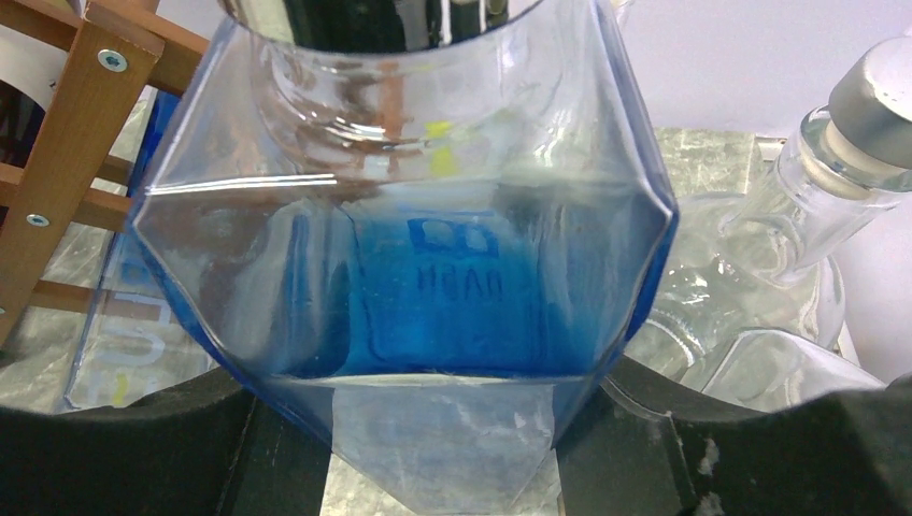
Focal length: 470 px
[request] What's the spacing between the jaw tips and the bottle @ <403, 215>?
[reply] 9 centimeters.
